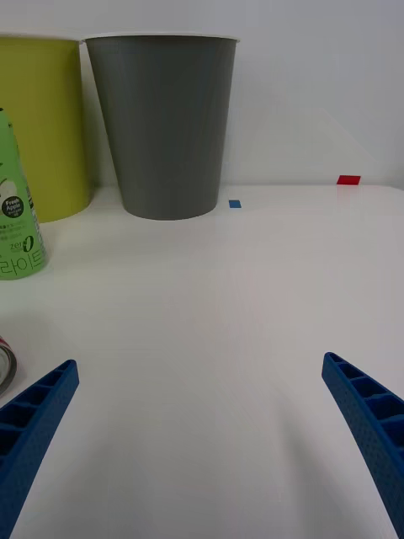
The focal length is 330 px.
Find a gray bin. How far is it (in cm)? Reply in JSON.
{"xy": [166, 116], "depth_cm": 40.9}
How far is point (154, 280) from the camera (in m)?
0.353
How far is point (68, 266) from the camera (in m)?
0.376
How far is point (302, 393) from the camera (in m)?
0.230
